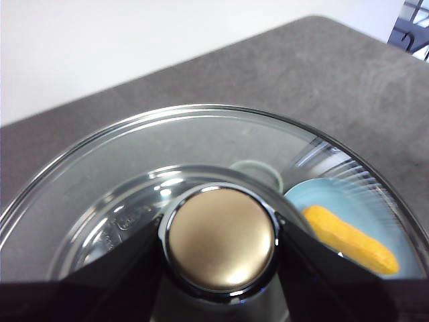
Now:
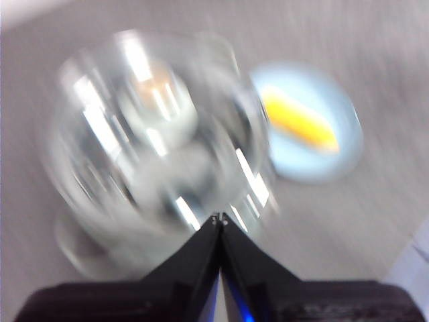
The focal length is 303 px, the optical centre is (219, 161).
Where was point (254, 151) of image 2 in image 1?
hidden
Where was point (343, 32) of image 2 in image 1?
[384, 132]
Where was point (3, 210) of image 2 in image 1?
out of view
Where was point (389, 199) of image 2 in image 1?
out of view
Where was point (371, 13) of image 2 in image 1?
[410, 112]
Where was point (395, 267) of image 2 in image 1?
out of view
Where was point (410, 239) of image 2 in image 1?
out of view
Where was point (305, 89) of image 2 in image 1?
[351, 197]
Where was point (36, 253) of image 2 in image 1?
out of view
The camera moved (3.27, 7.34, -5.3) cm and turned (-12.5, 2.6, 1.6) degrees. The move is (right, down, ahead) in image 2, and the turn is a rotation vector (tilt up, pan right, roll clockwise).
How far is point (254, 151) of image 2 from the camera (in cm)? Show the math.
In image 1: hidden, so can't triangulate
Depth by eye ≈ 33.9 cm
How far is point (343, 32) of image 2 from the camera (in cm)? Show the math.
In image 1: (384, 132)
Lens distortion: small
Without the rotation = (384, 132) rotated by (12.5, -2.6, -1.6) degrees = (372, 60)
Parallax in x = 372 − 343 = 29 px
Pixels from centre = 372 − 219 = 153 px
Depth = (focal length × move right − pixels from centre × move ahead) ÷ parallax = (303 × 3.27 − 153 × (-5.3)) ÷ 29 = (990.81 − (-810.9)) ÷ 29 = 1801.71 ÷ 29 = 62.1 cm
